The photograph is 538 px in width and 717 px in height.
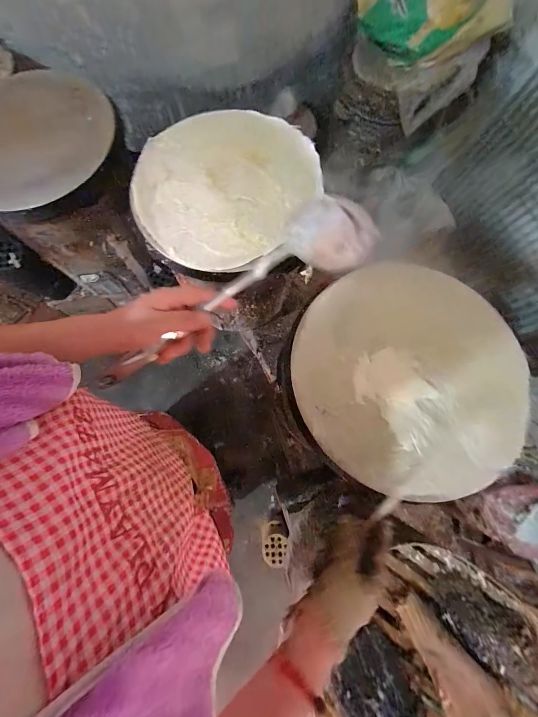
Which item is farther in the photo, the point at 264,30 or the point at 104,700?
the point at 264,30

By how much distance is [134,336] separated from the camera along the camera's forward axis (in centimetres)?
31.9

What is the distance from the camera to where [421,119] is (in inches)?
41.39

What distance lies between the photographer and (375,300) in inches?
21.06

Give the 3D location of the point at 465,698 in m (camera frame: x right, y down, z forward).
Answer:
(0.269, 0.467, 0.511)

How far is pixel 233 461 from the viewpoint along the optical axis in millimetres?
1285

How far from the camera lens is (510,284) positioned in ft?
4.24

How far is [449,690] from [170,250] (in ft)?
2.65

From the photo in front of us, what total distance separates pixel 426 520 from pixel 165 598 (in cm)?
127.9

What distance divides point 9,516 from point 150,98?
1422mm

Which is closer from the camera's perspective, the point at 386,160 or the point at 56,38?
the point at 56,38

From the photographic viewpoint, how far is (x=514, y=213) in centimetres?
116.9

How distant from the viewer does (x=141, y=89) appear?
986 millimetres

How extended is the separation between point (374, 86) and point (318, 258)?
3.484ft

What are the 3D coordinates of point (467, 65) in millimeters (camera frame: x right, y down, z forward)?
(648, -975, 964)

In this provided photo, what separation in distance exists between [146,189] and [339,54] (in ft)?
3.71

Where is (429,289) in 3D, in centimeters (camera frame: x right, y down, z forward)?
(27.3, -12.7, 54.4)

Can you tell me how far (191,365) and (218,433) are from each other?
1.008ft

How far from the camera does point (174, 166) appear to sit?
1.791 ft

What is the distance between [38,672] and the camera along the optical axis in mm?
160

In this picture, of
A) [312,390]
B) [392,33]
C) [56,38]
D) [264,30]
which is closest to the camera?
[312,390]

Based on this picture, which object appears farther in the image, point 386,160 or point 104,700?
point 386,160

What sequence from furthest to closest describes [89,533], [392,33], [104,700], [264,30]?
[264,30], [392,33], [89,533], [104,700]
